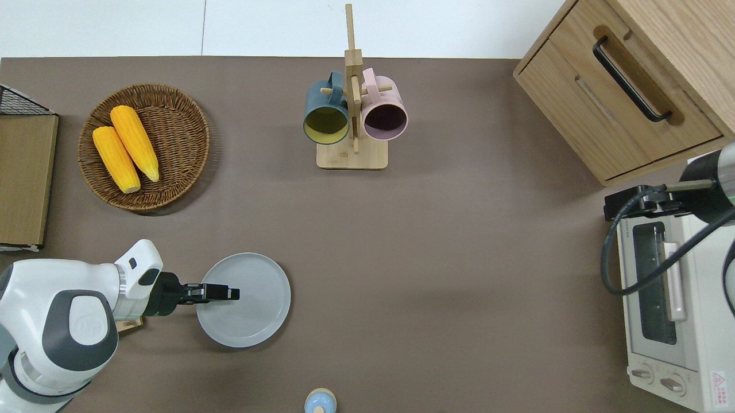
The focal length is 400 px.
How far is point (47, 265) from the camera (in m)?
0.534
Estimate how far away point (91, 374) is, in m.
0.511
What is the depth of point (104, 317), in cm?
53.1
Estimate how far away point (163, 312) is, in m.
0.664
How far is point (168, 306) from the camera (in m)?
0.659
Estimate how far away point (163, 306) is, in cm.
65.2
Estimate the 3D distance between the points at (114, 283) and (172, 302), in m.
0.102
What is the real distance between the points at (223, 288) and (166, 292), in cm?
10.0
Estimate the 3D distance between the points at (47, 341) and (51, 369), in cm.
3.4
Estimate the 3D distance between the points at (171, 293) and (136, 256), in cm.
8.6
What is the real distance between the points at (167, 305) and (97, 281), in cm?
11.7
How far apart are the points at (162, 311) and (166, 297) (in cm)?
2.7
